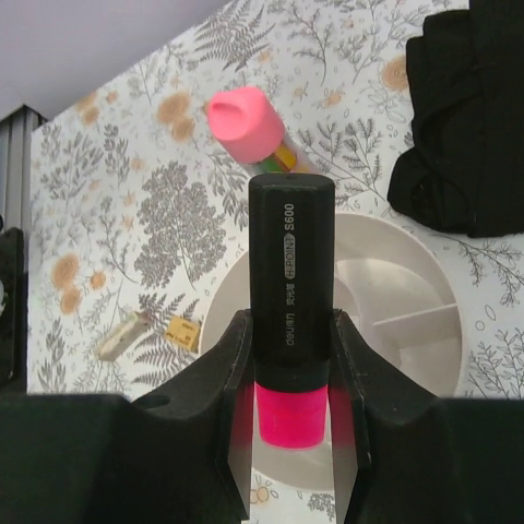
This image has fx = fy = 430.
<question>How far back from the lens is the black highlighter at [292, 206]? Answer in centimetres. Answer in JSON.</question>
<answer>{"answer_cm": 12}</answer>
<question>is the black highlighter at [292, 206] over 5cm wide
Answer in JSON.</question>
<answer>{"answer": false}</answer>
